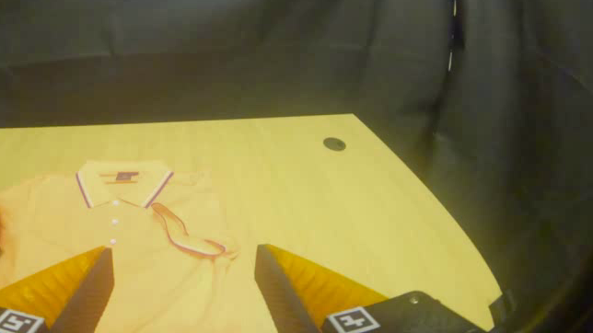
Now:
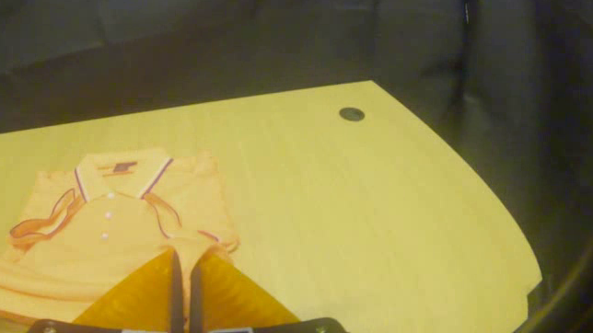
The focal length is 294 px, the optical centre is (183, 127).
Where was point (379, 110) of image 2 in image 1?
[359, 143]
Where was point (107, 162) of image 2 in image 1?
[109, 170]
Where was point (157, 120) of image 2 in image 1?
[154, 133]
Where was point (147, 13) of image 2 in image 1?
[159, 29]
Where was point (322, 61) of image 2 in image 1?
[311, 91]
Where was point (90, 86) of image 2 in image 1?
[90, 92]
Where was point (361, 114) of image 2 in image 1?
[342, 145]
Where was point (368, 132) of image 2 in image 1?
[349, 162]
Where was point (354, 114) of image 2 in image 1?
[337, 144]
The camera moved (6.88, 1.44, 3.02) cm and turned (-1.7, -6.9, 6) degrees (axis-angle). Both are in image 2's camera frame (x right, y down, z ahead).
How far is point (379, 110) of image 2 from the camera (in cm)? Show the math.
In image 1: (359, 143)
Lens distortion: too large to triangulate
Depth: about 50.2 cm
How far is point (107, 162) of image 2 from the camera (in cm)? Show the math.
In image 1: (109, 170)
Lens distortion: too large to triangulate
Depth: about 49.8 cm
